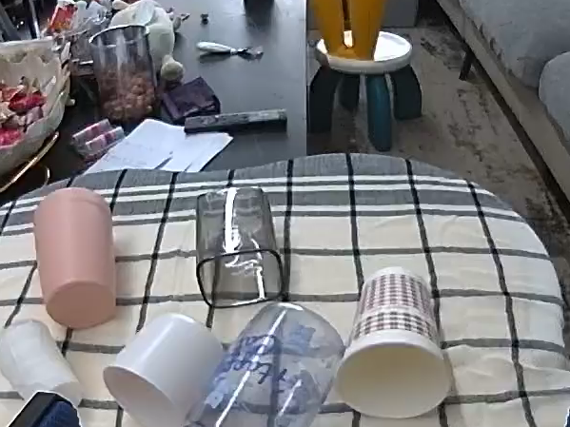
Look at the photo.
### If the pink cup @ (x=75, y=256) slides right in the image, does the sideways gap between it and the patterned paper cup @ (x=394, y=345) get smaller?
Yes

### Is the small white ribbed cup @ (x=35, y=358) the wrong answer to 'which is more to the right in this image, the small white ribbed cup @ (x=35, y=358) or the patterned paper cup @ (x=394, y=345)?'
Yes

